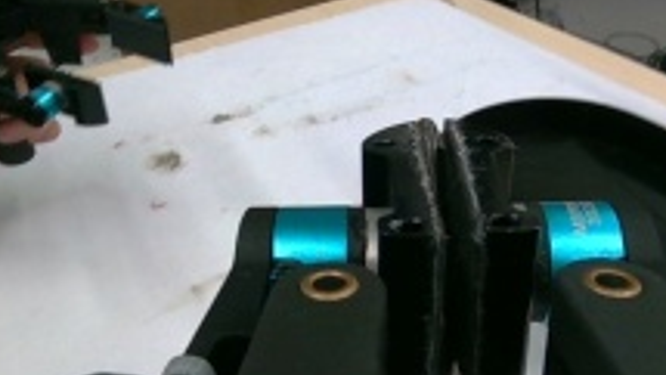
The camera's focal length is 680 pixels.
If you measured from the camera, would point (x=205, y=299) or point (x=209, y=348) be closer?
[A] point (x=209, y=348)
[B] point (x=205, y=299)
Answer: A
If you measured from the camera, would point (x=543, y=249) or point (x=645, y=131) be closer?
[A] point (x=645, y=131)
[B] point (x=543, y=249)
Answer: B
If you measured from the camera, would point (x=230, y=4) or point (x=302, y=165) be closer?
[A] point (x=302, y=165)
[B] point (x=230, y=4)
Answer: A
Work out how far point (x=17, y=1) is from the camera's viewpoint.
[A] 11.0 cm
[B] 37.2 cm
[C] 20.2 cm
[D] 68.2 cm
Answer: B
